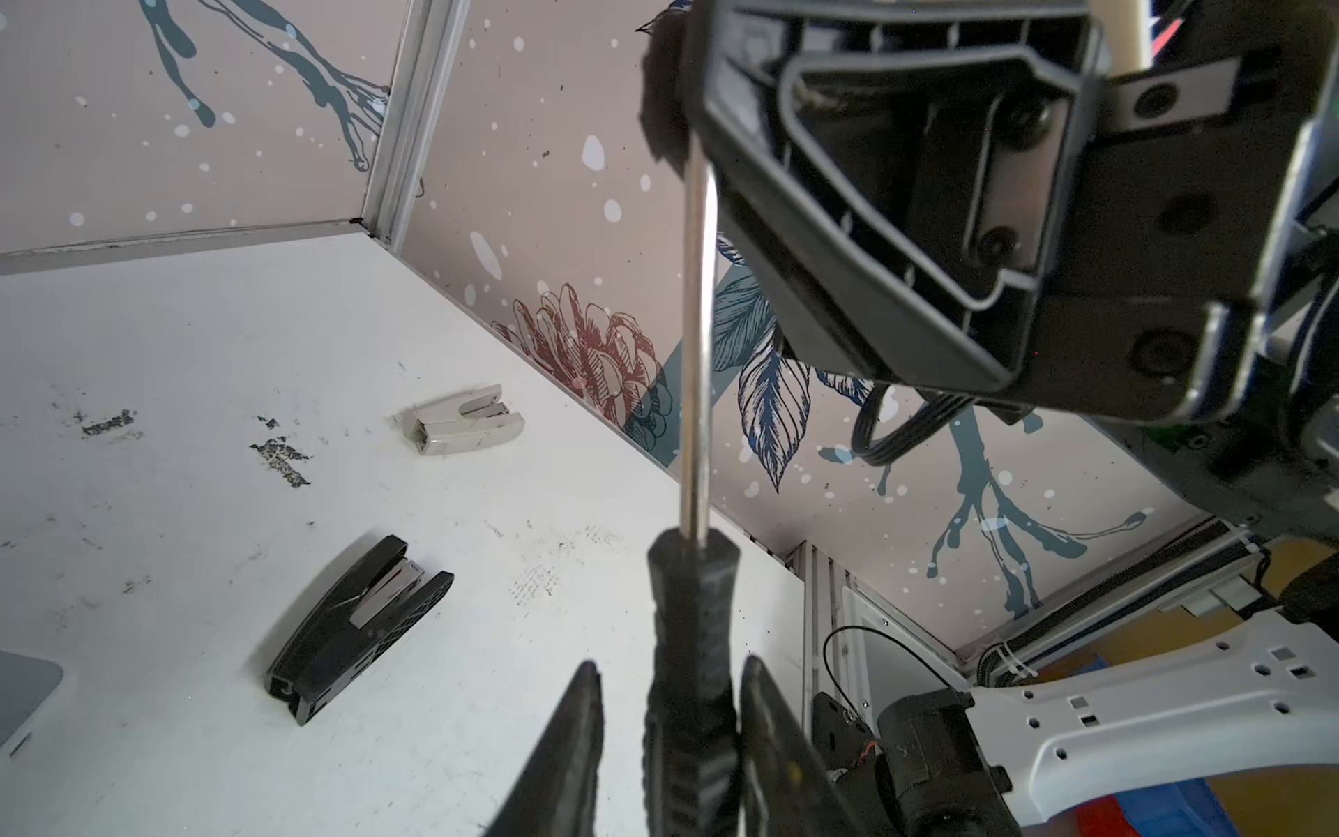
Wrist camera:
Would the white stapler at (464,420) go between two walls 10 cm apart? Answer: Yes
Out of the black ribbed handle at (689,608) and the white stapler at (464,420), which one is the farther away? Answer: The white stapler
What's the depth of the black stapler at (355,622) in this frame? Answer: About 28.5 cm
